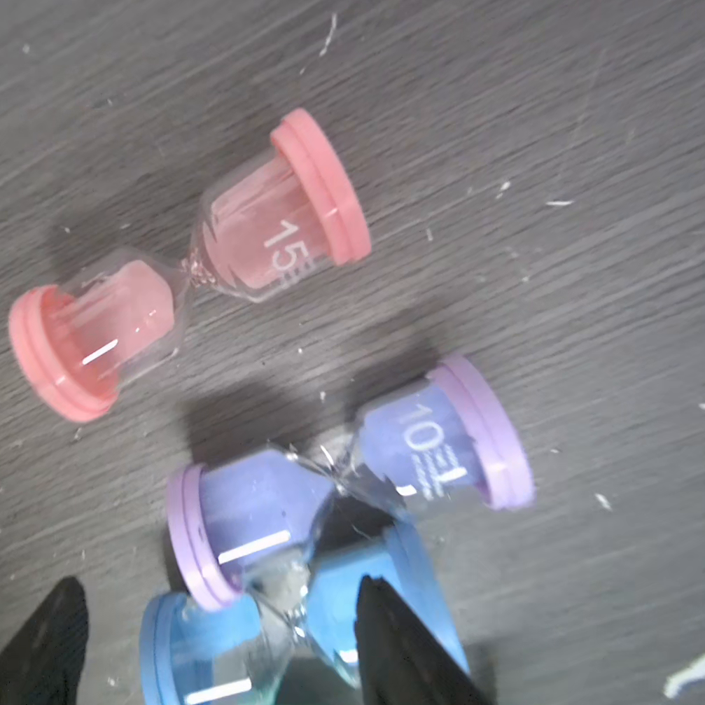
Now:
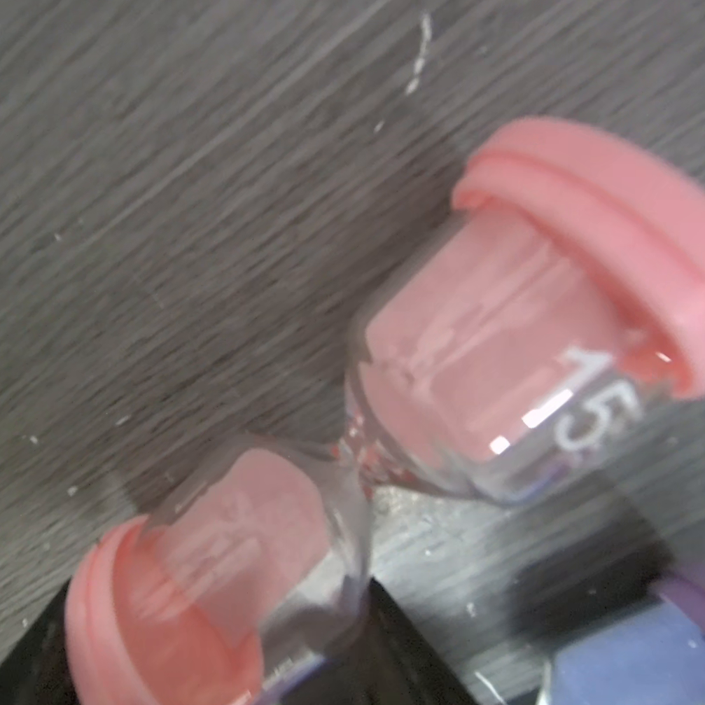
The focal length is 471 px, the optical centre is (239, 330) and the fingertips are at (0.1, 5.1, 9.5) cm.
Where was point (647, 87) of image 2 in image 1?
[447, 77]
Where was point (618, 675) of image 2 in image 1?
[390, 421]
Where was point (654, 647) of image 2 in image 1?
[415, 405]
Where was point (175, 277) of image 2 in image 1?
[173, 139]
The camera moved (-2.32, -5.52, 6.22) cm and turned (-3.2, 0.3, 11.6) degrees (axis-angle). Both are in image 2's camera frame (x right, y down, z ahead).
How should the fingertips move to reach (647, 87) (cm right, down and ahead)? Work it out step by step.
Same point in image 1: (447, 77)
Lens distortion: small
With the camera's turn undone = (447, 77) rotated by (3.2, -0.3, -11.6) degrees = (392, 5)
Disparity in x = 392 − 647 = -255 px
Pixels from centre = 392 − 239 = 153 px
Depth = (focal length × move right − pixels from centre × move ahead) ÷ disparity = (471 × (-2.32) − 153 × 6.22) ÷ (-255) = (-1092.72 − 951.66) ÷ (-255) = -2044.38 ÷ (-255) = 8.0 cm
Right of the camera ≈ 7.0 cm
Down from the camera ≈ -3.9 cm
From the fingertips = (right, down, depth) − fingertips = (7.0, -3.9, 8.0) − (0.1, 5.1, 9.5) = (6.9, -9.0, -1.5) cm
Between the fingers? no
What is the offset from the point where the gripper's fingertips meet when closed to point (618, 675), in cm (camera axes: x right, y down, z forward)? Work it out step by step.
Same point in image 1: (390, 421)
Lens distortion: small
With the camera's turn undone = (390, 421) rotated by (3.2, -0.3, -11.6) degrees = (399, 362)
Disparity in y = 362 − 675 = -313 px
Pixels from centre = 362 − 330 = 32 px
Depth = (focal length × move down − pixels from centre × move ahead) ÷ disparity = (471 × (-5.52) − 32 × 6.22) ÷ (-313) = (-2599.92 − 199.04) ÷ (-313) = -2798.96 ÷ (-313) = 8.9 cm
Right of the camera ≈ 7.2 cm
Down from the camera ≈ 6.1 cm
From the fingertips = (right, down, depth) − fingertips = (7.2, 6.1, 8.9) − (0.1, 5.1, 9.5) = (7.1, 1.0, -0.6) cm
Between the fingers? no
